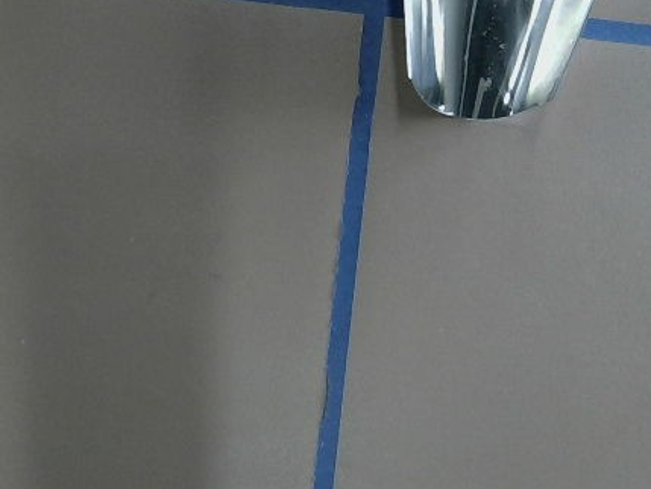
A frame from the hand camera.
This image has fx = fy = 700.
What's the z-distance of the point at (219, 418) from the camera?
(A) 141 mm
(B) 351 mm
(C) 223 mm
B
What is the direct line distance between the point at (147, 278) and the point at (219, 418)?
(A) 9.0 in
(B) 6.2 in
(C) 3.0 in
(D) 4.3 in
C
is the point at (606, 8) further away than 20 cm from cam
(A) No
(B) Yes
B
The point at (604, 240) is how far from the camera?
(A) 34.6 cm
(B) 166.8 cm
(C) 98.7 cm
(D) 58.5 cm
A
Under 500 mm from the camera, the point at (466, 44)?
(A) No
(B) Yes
B
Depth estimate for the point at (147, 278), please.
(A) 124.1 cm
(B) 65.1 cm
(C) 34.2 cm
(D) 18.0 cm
C
